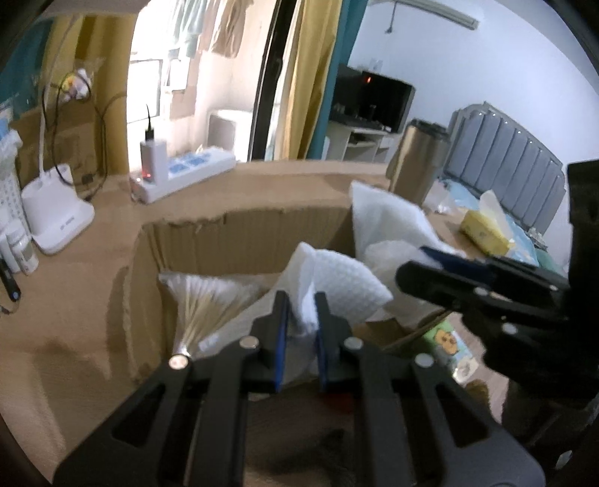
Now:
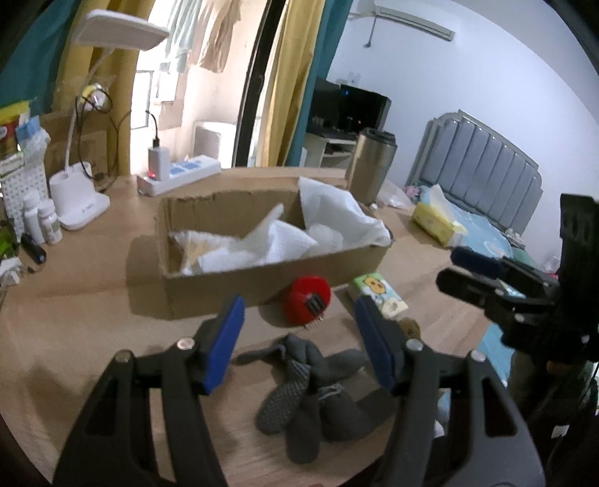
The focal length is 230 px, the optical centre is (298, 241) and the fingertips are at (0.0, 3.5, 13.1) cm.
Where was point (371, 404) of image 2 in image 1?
out of view
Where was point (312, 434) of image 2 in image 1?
out of view
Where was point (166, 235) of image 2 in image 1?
[155, 279]
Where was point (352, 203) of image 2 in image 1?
[424, 223]
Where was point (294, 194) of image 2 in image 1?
[344, 212]
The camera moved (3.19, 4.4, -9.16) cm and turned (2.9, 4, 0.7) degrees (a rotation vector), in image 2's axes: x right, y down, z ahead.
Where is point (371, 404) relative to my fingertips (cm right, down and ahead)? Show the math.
In image 1: out of view, so can't triangulate
Estimated depth ≈ 15.8 cm
Right of the camera ≈ 6.4 cm
Down from the camera ≈ 14.3 cm
From the fingertips = (right, down, depth) - fingertips = (6.4, 14.3, 15.8) - (0.0, 3.5, 13.1) = (6.4, 10.8, 2.7) cm
If I closed now, would that point be between the fingertips? no
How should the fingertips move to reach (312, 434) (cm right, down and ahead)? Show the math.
In image 1: out of view, so can't triangulate
Estimated depth ≈ 12.4 cm
Right of the camera ≈ 1.1 cm
Down from the camera ≈ 14.2 cm
From the fingertips = (right, down, depth) - fingertips = (1.1, 14.2, 12.4) - (0.0, 3.5, 13.1) = (1.1, 10.7, -0.7) cm
If I closed now, would that point be between the fingertips? no
